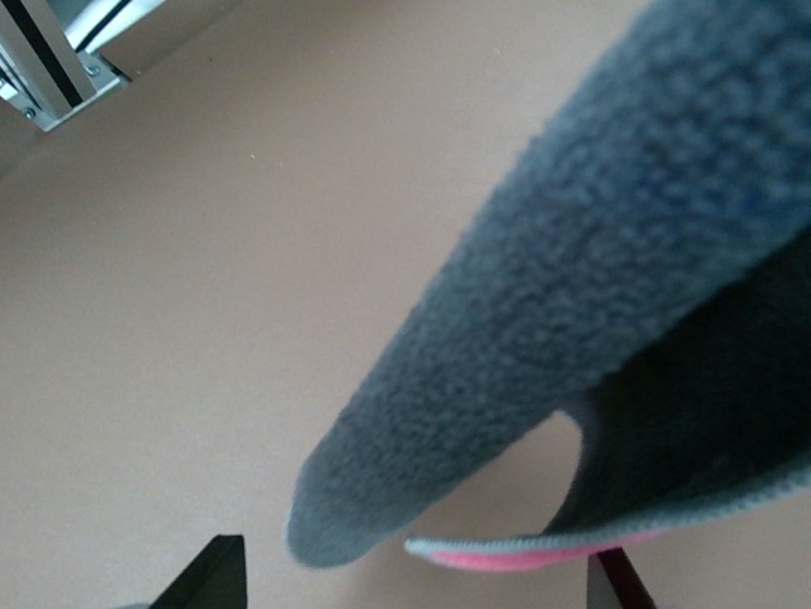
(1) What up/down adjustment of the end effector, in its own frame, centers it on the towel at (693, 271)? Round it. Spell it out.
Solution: eight centimetres up
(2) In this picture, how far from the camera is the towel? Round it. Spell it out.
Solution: nine centimetres
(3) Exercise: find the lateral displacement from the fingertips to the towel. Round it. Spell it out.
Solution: five centimetres right
